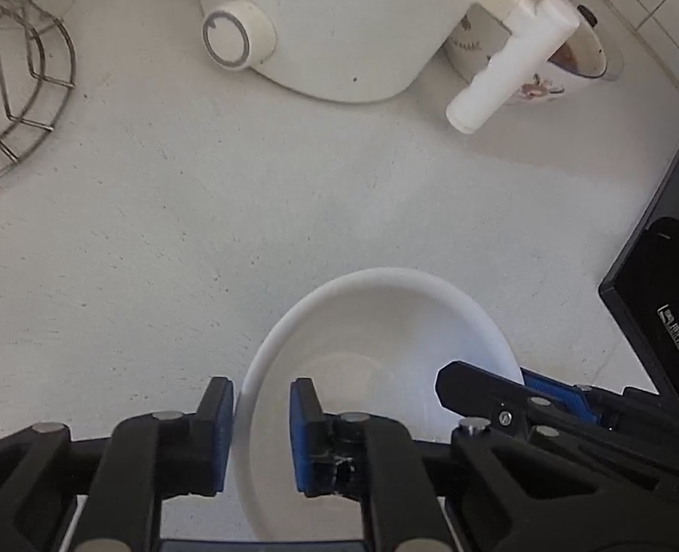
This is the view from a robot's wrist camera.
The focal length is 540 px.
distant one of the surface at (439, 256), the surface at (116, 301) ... the surface at (439, 256)
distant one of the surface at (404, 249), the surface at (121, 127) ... the surface at (404, 249)
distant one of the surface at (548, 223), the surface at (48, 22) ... the surface at (548, 223)
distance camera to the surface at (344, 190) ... 30.9 cm
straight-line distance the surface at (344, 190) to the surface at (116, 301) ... 14.2 cm
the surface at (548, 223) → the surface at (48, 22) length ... 36.0 cm
